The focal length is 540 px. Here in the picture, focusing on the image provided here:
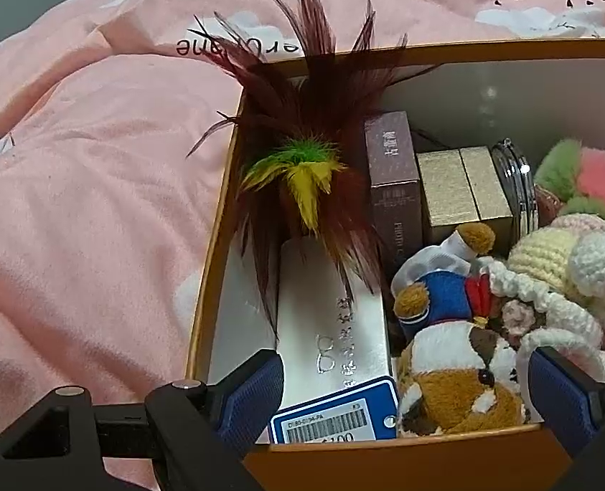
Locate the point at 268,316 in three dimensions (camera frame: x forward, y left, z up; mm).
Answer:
(268, 18, -35)

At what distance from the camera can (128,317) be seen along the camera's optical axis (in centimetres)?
22.0

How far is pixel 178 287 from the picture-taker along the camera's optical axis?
25.1 cm

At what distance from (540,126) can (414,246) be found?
11.9 centimetres

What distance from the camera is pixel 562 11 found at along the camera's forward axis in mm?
580

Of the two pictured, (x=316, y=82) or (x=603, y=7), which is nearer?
(x=316, y=82)

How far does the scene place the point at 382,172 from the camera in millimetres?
252

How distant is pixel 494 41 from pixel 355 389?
0.196 m

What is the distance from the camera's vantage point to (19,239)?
0.690 feet

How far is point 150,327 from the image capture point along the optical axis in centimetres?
22.3

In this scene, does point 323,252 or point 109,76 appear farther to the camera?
point 109,76

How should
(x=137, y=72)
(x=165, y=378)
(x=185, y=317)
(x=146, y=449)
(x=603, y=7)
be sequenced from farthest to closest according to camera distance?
1. (x=603, y=7)
2. (x=137, y=72)
3. (x=185, y=317)
4. (x=165, y=378)
5. (x=146, y=449)

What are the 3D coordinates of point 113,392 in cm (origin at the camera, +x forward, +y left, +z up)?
(20.6, 8.0, -5.9)

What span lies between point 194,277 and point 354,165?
99mm

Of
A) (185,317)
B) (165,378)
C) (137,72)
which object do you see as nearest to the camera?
(165,378)

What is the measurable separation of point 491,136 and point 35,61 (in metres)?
0.451

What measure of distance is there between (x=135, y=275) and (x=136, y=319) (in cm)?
2.3

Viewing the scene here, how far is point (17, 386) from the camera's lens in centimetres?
17.3

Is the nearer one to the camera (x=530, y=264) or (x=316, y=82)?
(x=530, y=264)

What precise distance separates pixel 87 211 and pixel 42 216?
0.081 feet

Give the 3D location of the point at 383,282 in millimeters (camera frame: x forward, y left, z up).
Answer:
(278, -42, -20)

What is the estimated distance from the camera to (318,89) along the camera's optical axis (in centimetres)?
28.7

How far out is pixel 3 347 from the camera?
179 mm
